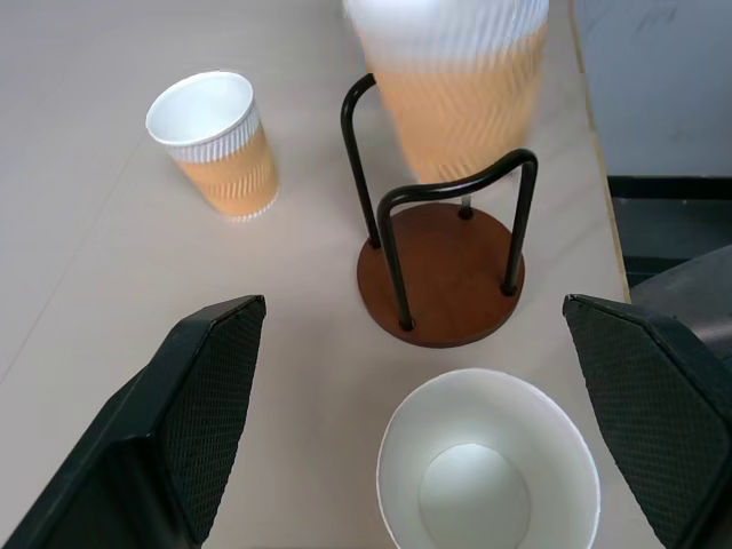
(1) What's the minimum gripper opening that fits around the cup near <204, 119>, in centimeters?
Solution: Best guess: 6.1 centimeters.
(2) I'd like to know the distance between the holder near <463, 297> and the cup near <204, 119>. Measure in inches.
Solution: Just about 8.7 inches.
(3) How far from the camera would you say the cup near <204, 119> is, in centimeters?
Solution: It's about 32.1 centimeters away.
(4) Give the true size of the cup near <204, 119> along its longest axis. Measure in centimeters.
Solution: I'd say 10.4 centimeters.
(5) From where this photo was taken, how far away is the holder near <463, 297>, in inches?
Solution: It's about 10.8 inches away.
